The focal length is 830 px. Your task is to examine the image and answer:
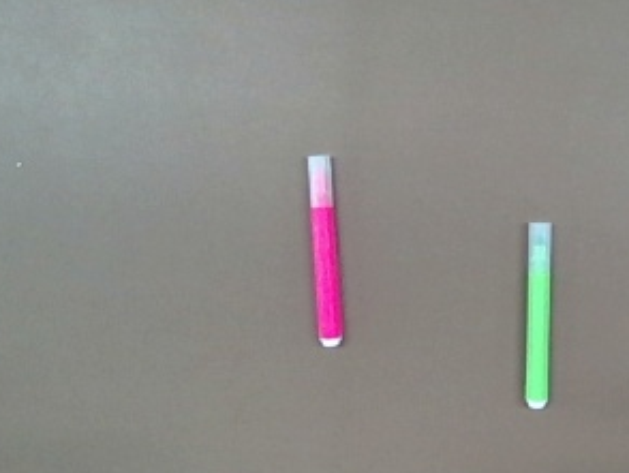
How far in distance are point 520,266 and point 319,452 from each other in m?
0.198

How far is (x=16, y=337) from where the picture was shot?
0.627 metres

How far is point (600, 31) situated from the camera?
55.1cm

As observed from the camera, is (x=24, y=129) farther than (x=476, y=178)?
Yes

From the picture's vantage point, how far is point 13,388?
0.630 meters

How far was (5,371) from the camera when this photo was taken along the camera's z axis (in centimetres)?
63.0

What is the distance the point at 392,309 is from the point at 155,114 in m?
0.211

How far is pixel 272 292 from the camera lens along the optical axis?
1.960 ft

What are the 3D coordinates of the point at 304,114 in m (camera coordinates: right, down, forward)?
(-0.005, -0.083, 0.585)

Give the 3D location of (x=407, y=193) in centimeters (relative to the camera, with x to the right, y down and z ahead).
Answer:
(6.6, -2.9, 57.8)

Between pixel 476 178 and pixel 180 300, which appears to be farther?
pixel 180 300

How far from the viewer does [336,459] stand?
1.966 feet

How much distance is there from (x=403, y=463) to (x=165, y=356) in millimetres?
187

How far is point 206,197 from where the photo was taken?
60.0cm

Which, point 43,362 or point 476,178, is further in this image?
point 43,362

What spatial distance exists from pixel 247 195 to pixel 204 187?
0.030 m

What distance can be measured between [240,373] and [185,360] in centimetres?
4.1

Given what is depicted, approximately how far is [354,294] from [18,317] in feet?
0.787

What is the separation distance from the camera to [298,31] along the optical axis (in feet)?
1.909

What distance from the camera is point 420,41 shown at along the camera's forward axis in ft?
1.870

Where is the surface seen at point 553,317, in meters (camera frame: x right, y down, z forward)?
(0.169, 0.058, 0.569)
